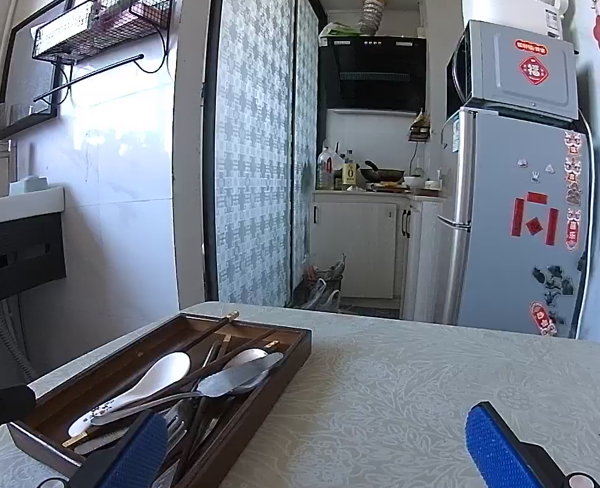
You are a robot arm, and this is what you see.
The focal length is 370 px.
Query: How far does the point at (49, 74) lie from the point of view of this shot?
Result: 0.827m
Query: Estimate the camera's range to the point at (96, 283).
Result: 0.895m
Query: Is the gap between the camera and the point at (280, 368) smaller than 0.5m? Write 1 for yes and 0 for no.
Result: 1
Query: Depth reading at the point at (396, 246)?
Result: 2.226m
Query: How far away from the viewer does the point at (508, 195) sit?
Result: 0.841m
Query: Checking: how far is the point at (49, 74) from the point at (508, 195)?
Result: 1.319m
